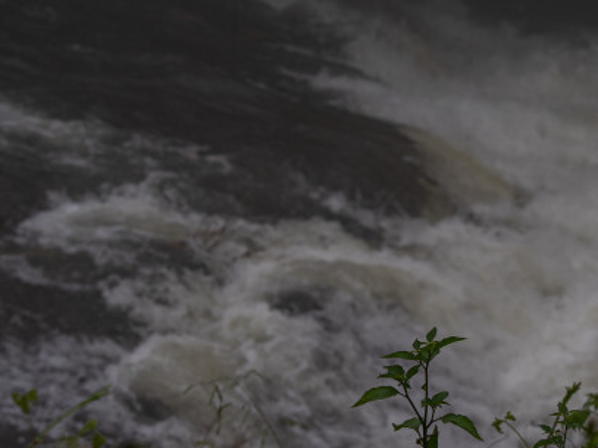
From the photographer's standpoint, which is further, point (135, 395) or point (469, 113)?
point (469, 113)

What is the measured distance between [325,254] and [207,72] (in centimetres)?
381

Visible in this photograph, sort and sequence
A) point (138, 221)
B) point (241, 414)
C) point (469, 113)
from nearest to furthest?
point (241, 414) → point (138, 221) → point (469, 113)

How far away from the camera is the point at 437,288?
683cm

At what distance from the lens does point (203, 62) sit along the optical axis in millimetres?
10407

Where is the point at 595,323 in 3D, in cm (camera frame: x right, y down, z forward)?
(217, 73, 658)

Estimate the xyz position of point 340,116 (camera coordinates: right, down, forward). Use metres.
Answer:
(0.44, -1.08, 9.60)

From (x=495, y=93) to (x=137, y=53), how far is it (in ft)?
13.8

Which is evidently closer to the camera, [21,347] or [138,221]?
[21,347]

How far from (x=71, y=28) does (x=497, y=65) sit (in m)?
5.17

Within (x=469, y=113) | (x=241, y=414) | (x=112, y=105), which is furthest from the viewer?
(x=469, y=113)

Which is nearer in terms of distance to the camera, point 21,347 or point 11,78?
point 21,347

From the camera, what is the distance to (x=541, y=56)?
12.2 meters

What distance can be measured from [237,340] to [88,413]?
3.42ft

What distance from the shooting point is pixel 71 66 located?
31.7 feet

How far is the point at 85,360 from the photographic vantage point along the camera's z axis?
565 centimetres

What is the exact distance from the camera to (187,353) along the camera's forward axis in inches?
227

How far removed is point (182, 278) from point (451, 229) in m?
2.48

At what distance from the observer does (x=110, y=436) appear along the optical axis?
5032 mm

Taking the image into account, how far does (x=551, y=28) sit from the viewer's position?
1274 centimetres

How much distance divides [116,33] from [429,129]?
142 inches

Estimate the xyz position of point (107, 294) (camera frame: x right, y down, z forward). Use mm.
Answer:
(-1172, 455, 6177)

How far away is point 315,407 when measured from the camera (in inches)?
216
